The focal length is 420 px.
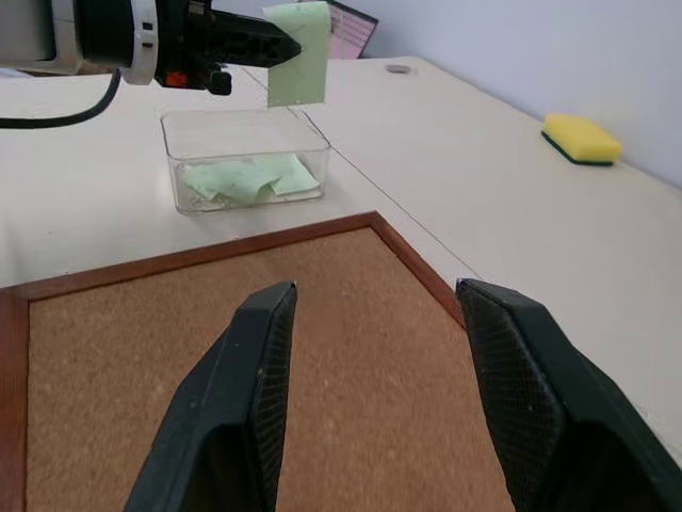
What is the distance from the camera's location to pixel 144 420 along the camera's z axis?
21.6cm

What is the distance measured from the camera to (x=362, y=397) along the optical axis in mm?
244

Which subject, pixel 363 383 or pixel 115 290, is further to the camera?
pixel 115 290

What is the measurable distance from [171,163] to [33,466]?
23.4 centimetres

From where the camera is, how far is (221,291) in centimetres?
29.6

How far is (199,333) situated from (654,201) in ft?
1.826

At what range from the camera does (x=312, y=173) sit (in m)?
0.420

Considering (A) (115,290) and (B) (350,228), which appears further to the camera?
(B) (350,228)

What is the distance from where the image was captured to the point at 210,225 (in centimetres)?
36.6

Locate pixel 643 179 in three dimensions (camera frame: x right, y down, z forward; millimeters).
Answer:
(417, -103, 555)

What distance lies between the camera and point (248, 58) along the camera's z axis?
0.276 m

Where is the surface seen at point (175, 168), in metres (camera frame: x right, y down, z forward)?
(-0.134, -0.075, 0.352)

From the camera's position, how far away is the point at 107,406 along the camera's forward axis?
0.718 feet

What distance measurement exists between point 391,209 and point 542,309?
0.355 m

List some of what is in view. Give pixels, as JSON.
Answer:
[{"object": "clear box", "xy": [246, 160]}]

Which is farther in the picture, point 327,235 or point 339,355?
point 327,235

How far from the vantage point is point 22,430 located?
8.04 inches

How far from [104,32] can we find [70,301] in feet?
0.546
